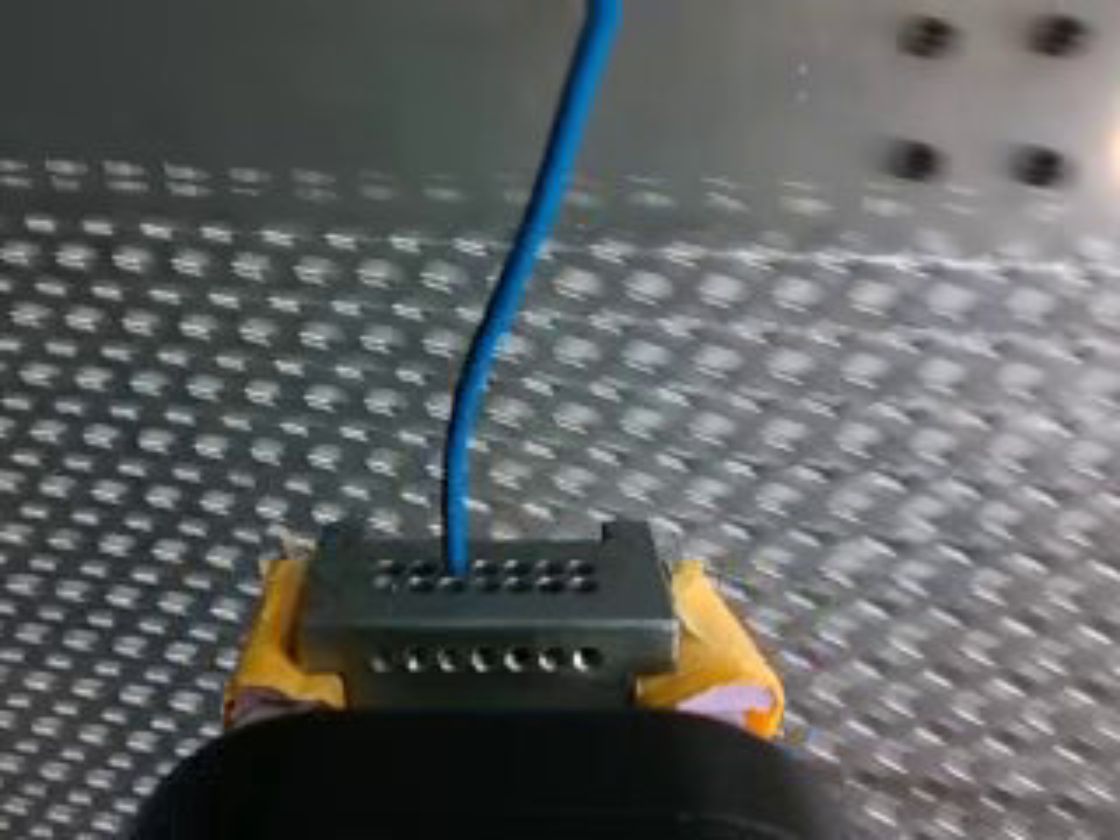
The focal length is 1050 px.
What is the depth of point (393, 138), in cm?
30.2
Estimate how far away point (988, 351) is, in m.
0.285
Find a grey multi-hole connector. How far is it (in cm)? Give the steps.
Position in the image: (530, 635)
Opposite edges: (299, 614), (673, 614)
Apparent size = 673 - 299 = 374 px
Real size: about 4.1 cm
Distance = focal length * real size / apparent size = 1050 * 4.1 / 374 = 11.5 cm
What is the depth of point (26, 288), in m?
0.345
